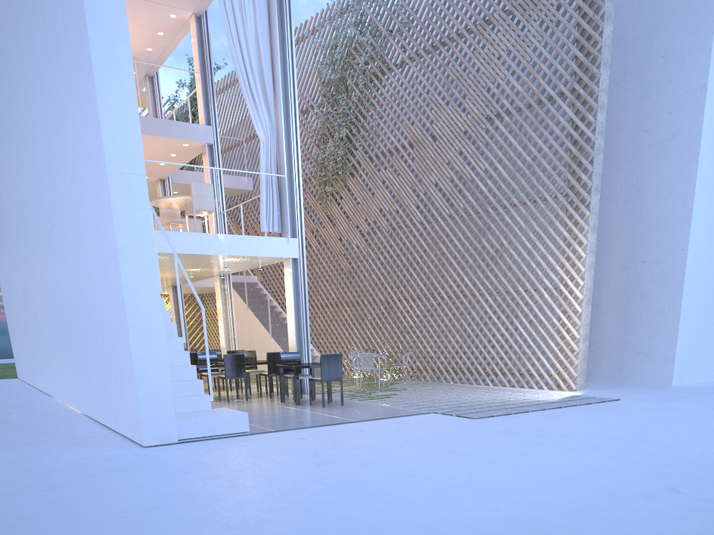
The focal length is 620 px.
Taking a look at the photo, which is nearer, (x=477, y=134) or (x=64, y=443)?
(x=64, y=443)

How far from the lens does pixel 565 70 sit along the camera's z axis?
6.18m

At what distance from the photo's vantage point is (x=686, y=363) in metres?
6.09

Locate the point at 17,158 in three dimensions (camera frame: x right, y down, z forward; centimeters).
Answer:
(-299, -87, 635)

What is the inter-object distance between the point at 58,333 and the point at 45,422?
1.17m

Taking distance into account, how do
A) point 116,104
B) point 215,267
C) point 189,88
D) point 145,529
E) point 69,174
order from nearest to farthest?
point 145,529
point 116,104
point 69,174
point 215,267
point 189,88

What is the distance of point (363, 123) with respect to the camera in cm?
824

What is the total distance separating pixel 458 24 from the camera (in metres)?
7.16

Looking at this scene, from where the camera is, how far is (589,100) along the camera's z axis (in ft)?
19.5

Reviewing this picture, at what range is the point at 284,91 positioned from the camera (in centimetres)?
636

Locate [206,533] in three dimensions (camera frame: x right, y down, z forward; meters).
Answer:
(-0.49, 0.80, 1.85)

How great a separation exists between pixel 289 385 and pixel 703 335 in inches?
169

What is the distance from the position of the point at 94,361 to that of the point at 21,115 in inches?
92.4

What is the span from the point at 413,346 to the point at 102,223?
4.31 metres

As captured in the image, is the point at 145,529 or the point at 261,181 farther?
the point at 261,181

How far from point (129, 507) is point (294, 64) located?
15.8ft

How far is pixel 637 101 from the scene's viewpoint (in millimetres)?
6744

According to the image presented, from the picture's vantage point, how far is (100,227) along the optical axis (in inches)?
150

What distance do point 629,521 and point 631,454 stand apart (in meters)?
1.12

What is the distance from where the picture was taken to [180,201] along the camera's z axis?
621cm

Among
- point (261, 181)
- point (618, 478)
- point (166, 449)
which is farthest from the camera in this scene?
point (261, 181)

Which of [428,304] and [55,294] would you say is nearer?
[55,294]

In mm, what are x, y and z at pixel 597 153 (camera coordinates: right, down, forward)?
(2017, -885, 5974)
